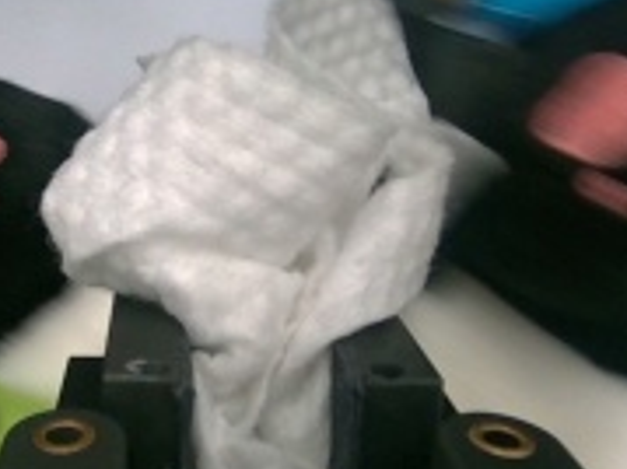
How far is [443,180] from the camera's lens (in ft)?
0.305

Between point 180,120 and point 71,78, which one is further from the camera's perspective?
point 71,78

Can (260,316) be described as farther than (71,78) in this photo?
No

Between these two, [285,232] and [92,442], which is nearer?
[92,442]

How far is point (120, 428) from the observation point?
2.69 inches

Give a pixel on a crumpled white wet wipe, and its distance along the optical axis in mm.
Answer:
(243,190), 85 mm

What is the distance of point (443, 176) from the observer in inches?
3.66

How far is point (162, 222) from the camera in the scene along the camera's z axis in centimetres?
8.5

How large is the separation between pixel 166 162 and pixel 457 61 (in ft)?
0.152

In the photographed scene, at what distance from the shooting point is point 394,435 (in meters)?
0.077

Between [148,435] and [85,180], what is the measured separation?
31 mm

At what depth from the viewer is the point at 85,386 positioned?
80 millimetres

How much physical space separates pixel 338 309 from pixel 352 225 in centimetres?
1.0

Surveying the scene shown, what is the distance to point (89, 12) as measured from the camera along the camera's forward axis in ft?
0.864

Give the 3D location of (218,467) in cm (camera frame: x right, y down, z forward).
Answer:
(-1.0, 2.4, 7.9)

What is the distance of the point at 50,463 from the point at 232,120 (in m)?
0.042

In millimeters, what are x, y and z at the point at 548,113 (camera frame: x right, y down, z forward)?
(28, -15, 102)

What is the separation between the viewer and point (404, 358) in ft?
0.267
